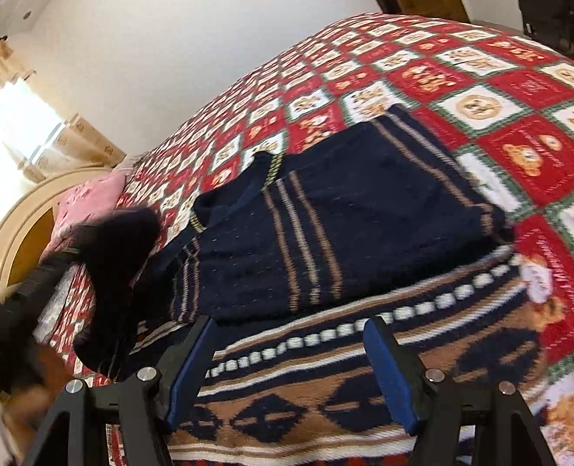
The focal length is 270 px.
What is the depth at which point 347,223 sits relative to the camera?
0.211 meters

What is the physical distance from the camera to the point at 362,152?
245 mm

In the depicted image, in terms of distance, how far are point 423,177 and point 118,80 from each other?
2374 mm

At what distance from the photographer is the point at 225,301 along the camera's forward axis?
240 millimetres

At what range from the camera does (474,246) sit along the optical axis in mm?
135

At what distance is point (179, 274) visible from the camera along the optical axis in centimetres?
31.2

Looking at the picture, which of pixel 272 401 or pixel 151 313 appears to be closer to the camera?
pixel 272 401

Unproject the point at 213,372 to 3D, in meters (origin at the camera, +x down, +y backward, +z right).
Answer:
(0.121, -0.206, -0.065)

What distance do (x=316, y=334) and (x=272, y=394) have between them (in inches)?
2.14

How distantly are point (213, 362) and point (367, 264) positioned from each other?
157 mm

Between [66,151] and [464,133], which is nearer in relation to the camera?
[464,133]

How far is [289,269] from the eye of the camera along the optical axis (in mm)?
220

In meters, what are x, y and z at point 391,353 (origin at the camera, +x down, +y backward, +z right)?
(0.042, -0.081, 0.037)

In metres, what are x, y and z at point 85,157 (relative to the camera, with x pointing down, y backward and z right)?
(-0.581, -1.496, -1.465)

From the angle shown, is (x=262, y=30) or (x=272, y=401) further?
(x=262, y=30)

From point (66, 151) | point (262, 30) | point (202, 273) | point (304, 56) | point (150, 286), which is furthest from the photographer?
point (262, 30)

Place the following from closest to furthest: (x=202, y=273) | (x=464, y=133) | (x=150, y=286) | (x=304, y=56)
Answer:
(x=464, y=133) < (x=202, y=273) < (x=150, y=286) < (x=304, y=56)

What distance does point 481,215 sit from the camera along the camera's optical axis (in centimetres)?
12.9

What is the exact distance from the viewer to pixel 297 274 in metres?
0.211

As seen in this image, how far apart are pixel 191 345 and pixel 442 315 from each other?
0.448ft

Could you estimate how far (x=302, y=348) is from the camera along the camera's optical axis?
0.577 feet

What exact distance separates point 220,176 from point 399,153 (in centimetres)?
34.6

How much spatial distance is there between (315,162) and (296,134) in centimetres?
14.4
